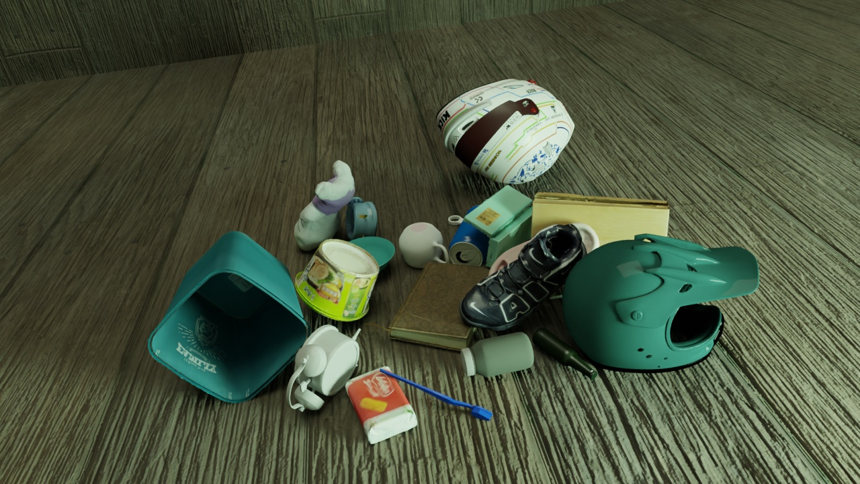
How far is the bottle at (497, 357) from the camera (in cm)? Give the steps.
Opposite edges: (463, 362), (532, 347)
Physical span ≈ 11.3 cm
Apparent span = √((532 - 463)² + (362 - 347)²) = 71 px
Focal length ≈ 620 px
Distance = focal length × physical span / apparent span = 620 × 11.3 / 71 = 98.7 cm
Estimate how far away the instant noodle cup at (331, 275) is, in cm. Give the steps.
Opposite edges: (296, 276), (367, 311)
Physical span ≈ 14.6 cm
Apparent span = √((367 - 296)² + (311 - 276)²) = 79 px
Distance = focal length × physical span / apparent span = 620 × 14.6 / 79 = 114.6 cm
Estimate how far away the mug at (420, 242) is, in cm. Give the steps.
Opposite edges: (398, 248), (446, 248)
Physical span ≈ 9.7 cm
Apparent span = 446 - 398 = 48 px
Distance = focal length × physical span / apparent span = 620 × 9.7 / 48 = 125.3 cm
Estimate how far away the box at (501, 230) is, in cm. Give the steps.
Opposite edges: (509, 186), (488, 267)
Physical span ≈ 16.8 cm
Apparent span = √((509 - 488)² + (267 - 186)²) = 84 px
Distance = focal length × physical span / apparent span = 620 × 16.8 / 84 = 124.0 cm
